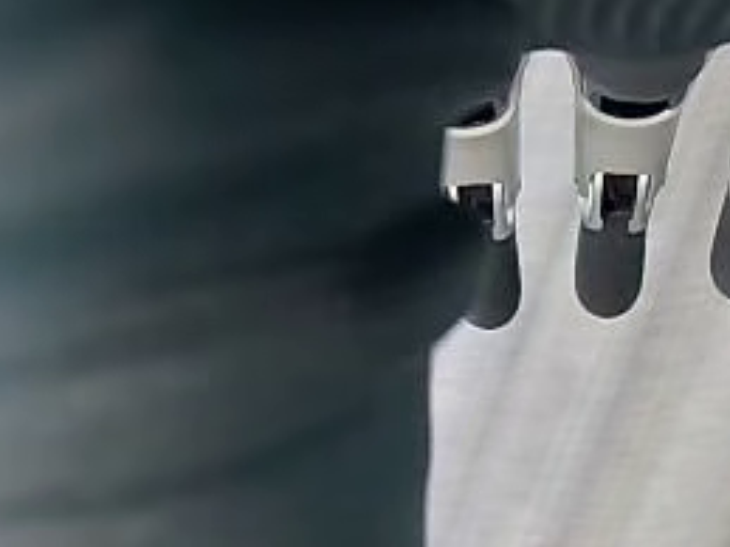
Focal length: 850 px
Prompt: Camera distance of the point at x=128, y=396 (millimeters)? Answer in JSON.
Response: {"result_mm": 51}

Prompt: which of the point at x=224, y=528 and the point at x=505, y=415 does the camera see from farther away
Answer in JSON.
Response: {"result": "point at x=505, y=415"}

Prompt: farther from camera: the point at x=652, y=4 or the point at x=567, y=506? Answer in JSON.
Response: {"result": "point at x=567, y=506"}

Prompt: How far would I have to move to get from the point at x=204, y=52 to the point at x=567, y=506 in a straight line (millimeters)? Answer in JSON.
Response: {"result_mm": 690}

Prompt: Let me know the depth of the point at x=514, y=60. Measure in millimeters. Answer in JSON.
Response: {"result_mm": 67}

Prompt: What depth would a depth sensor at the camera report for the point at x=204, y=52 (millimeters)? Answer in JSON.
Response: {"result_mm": 48}

